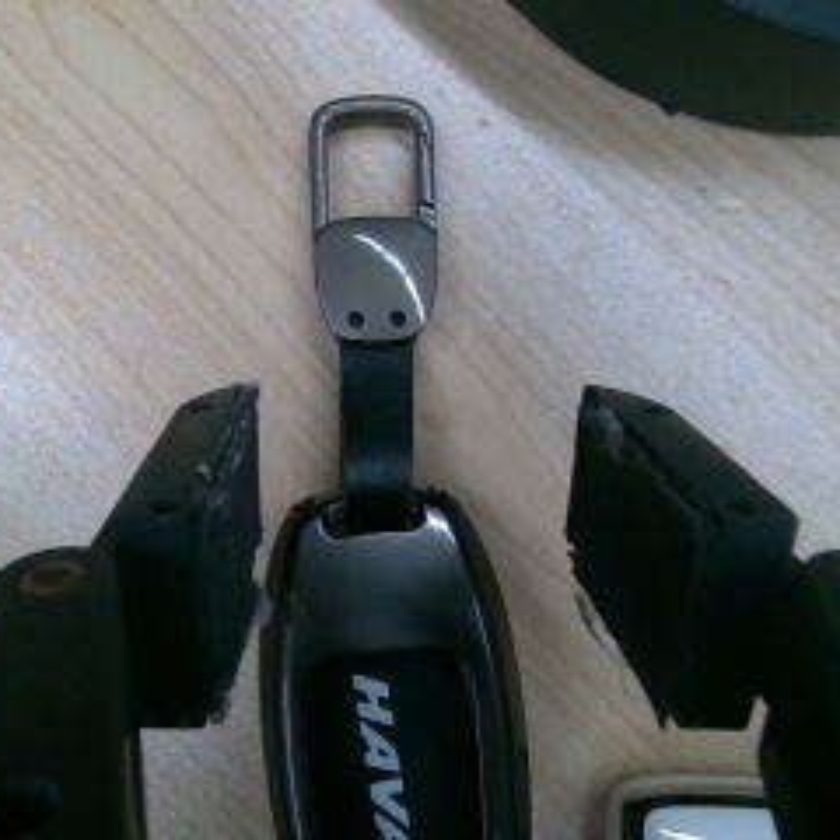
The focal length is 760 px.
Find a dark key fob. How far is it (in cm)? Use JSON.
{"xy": [397, 729], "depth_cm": 11.4}
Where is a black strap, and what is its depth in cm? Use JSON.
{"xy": [376, 362], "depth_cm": 12.4}
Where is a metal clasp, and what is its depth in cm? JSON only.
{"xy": [376, 250], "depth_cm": 12.5}
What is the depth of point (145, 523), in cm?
7.2
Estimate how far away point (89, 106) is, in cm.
13.4
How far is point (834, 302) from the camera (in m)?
0.135
